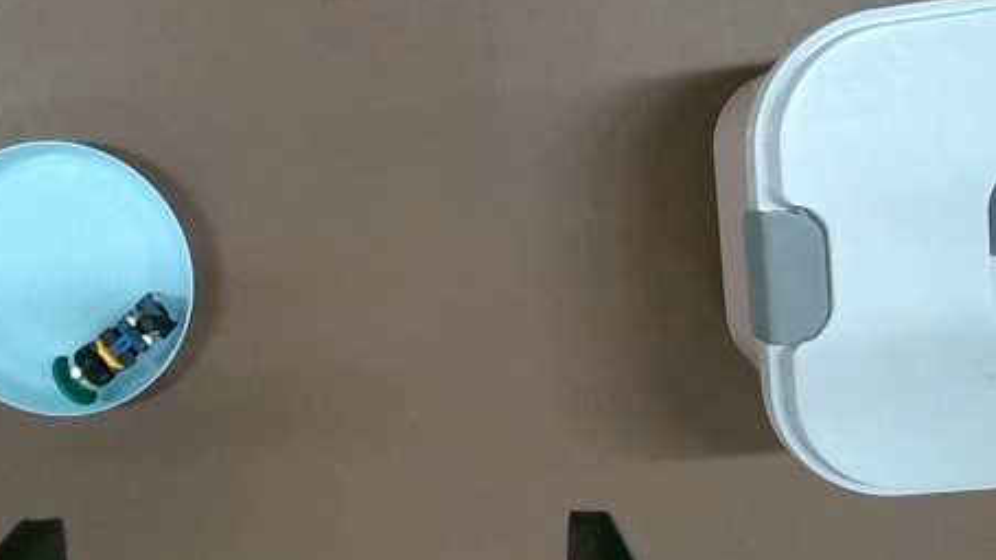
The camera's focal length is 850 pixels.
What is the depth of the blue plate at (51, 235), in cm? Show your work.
True size ≈ 18.2 cm
Edge pixels: (56, 143), (56, 414)
Apparent size = 414 − 143 = 271 px
Depth = focal length × true size / apparent size = 850 × 18.2 / 271 = 57.1 cm
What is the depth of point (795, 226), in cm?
40.2
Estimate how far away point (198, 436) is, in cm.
58.4
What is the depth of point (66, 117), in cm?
56.3
